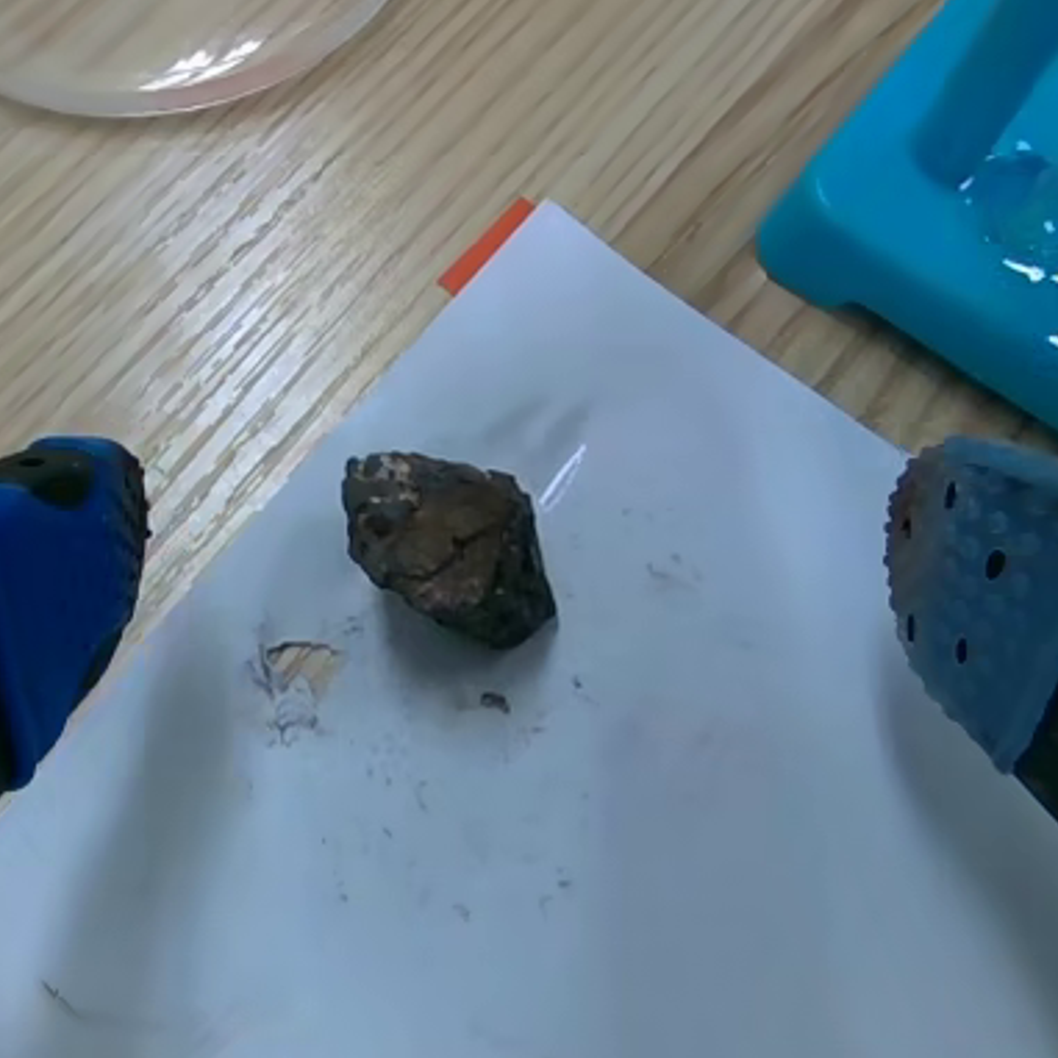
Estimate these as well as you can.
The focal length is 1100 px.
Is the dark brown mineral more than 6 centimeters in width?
no
